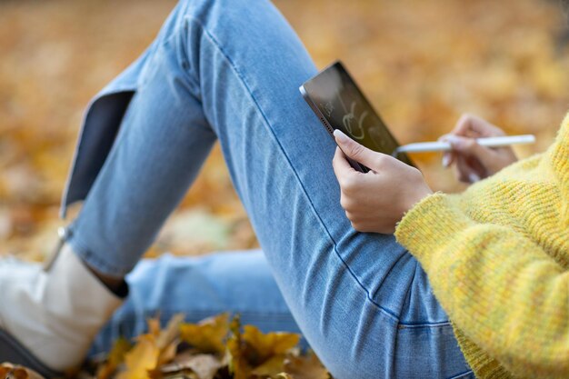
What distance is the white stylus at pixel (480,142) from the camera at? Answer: Roughly 4.0 ft from the viewpoint.
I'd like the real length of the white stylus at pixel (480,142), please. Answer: 0.5 ft.
